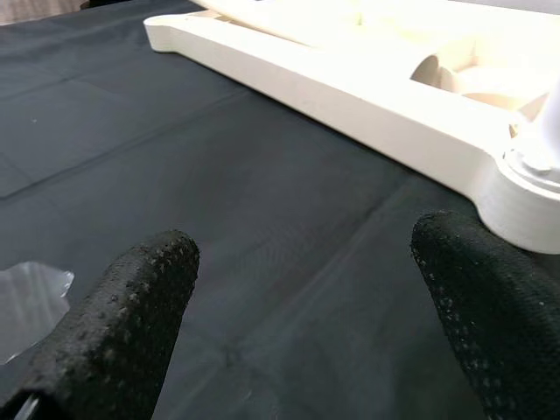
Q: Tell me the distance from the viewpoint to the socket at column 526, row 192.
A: 0.174 metres
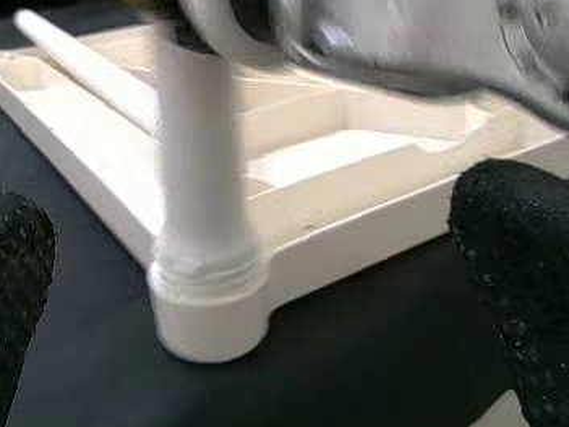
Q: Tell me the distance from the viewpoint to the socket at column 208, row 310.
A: 0.287 metres
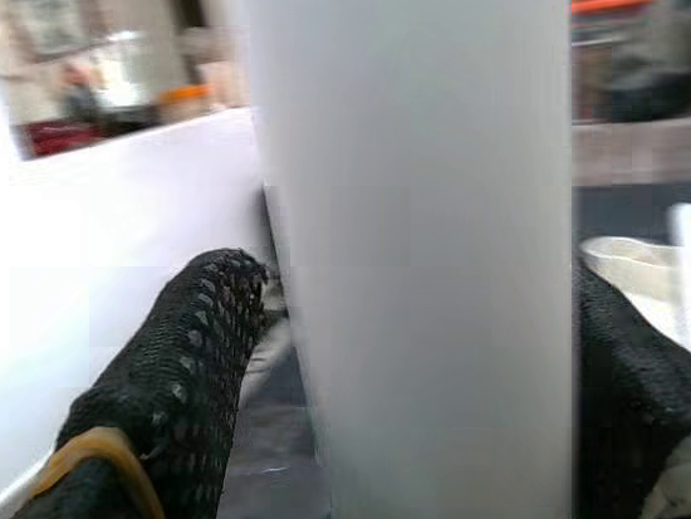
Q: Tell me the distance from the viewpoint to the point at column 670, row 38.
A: 0.898 metres
